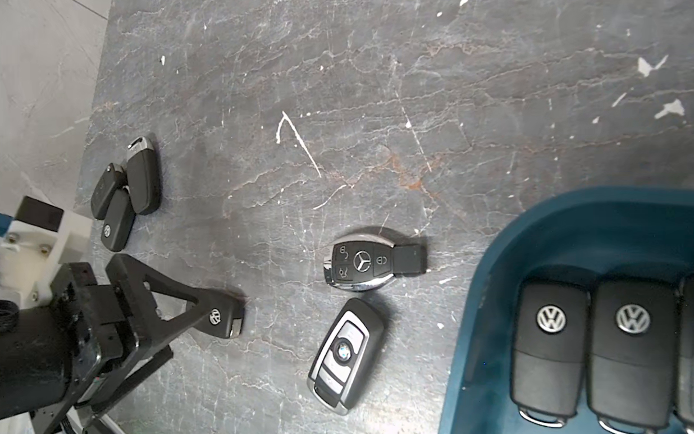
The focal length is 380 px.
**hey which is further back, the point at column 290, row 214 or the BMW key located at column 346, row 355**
The point at column 290, row 214

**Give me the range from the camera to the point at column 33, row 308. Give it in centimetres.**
23.4 centimeters

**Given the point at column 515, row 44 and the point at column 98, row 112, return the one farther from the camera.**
The point at column 98, row 112

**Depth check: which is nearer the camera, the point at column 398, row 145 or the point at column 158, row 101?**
The point at column 398, row 145

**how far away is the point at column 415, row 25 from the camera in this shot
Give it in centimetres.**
27.0 centimeters

